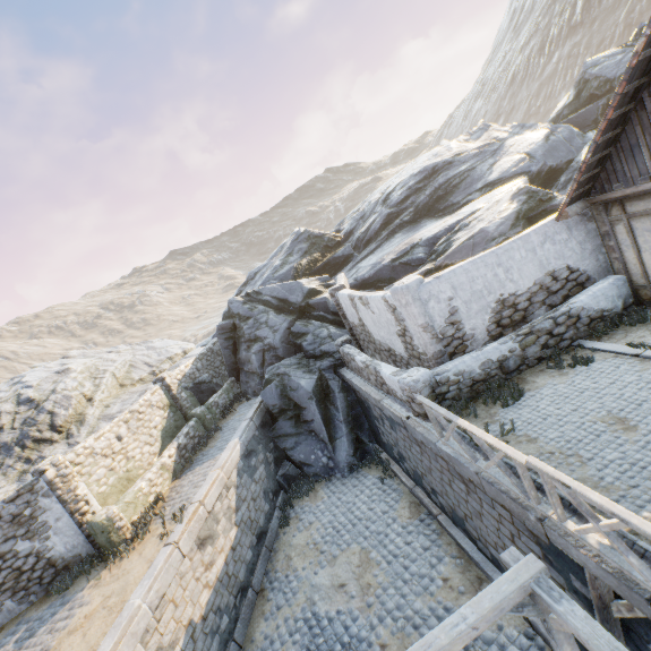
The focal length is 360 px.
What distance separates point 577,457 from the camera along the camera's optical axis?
6.22m

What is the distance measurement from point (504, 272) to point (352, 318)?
620 cm

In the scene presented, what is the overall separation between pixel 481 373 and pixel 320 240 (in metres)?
18.2

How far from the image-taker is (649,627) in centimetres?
466

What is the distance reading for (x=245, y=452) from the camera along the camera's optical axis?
13755 mm

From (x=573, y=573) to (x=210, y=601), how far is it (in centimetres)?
861

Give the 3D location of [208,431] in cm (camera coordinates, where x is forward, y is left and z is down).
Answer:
(1588, 514, 465)

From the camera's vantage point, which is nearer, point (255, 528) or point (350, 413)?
point (255, 528)

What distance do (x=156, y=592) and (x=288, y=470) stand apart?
295 inches

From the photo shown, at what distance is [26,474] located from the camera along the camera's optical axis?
1442 centimetres

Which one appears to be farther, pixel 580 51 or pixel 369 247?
pixel 580 51

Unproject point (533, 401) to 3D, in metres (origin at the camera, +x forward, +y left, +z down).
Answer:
(7.99, -4.47, 1.62)

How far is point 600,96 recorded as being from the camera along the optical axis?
2170cm

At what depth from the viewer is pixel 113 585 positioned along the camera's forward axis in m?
9.13

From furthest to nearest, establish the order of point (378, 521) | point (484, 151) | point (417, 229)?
1. point (484, 151)
2. point (417, 229)
3. point (378, 521)

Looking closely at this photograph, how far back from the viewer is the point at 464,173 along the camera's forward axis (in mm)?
21426

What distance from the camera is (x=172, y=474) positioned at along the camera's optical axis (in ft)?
44.0

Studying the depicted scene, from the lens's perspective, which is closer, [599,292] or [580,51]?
[599,292]

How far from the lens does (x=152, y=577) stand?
8.47 m

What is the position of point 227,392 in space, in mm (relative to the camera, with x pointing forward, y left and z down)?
(18689, 5115, 3427)

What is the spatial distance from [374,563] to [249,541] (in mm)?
4235

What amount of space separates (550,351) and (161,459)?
1307 cm

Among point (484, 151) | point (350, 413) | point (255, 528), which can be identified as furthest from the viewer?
point (484, 151)
